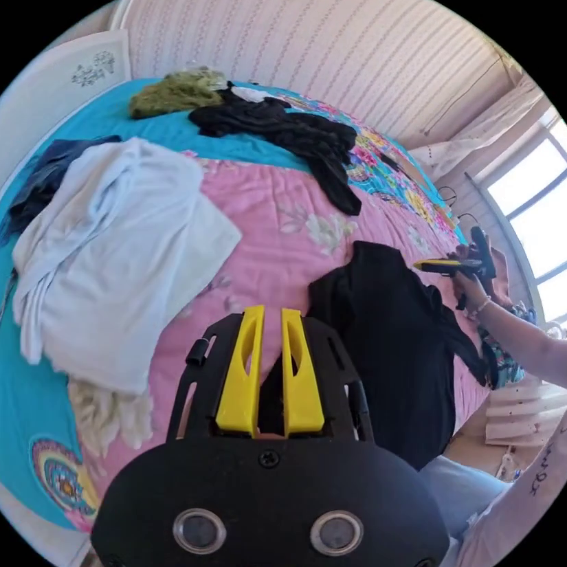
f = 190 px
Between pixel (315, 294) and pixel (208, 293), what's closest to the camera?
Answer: The closer one is pixel (208, 293).
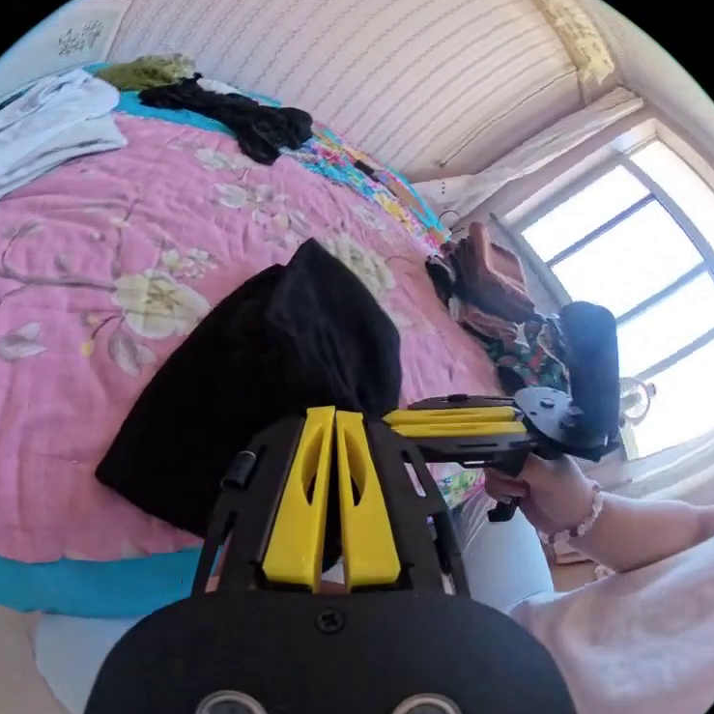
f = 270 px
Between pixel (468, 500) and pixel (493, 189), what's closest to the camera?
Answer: The closer one is pixel (468, 500).
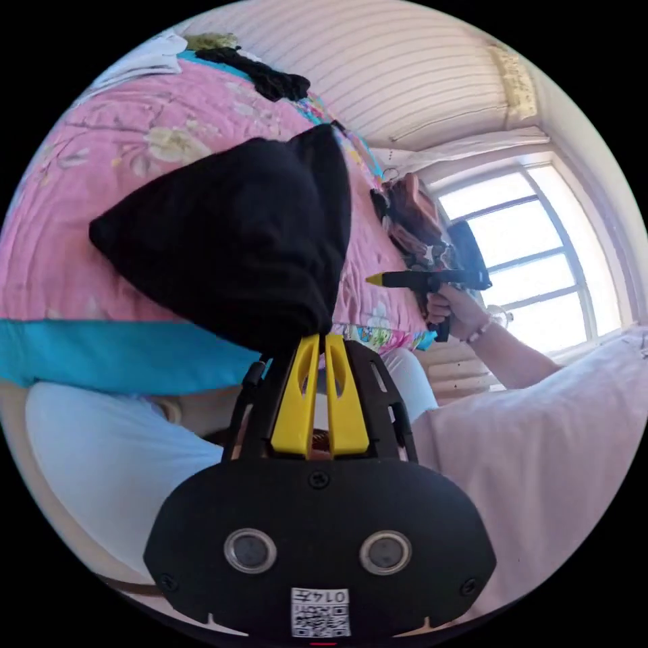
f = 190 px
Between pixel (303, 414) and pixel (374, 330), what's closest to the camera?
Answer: The closer one is pixel (303, 414).
